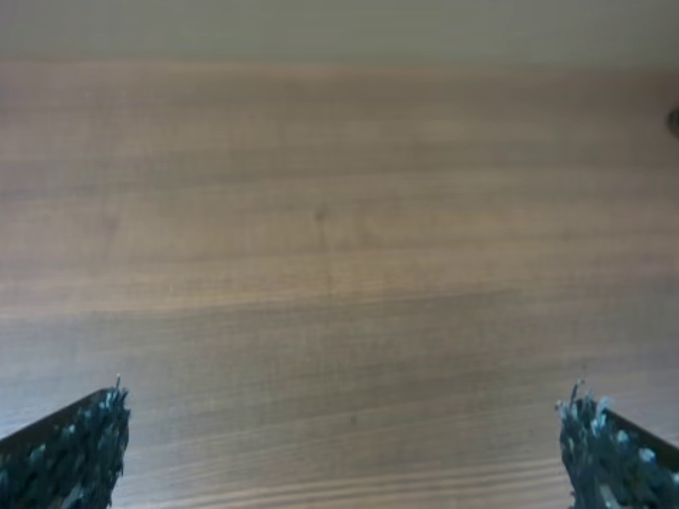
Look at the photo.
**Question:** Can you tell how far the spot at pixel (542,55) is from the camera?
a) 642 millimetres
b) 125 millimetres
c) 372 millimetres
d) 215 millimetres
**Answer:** a) 642 millimetres

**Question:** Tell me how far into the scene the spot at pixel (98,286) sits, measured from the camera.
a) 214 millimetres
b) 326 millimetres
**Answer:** b) 326 millimetres

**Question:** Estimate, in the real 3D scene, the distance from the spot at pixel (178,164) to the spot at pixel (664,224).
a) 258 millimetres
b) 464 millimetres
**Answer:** b) 464 millimetres

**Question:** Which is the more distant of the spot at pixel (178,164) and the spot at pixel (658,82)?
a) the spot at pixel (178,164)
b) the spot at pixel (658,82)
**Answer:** b) the spot at pixel (658,82)

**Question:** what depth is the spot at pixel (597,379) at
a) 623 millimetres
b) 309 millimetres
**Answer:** b) 309 millimetres

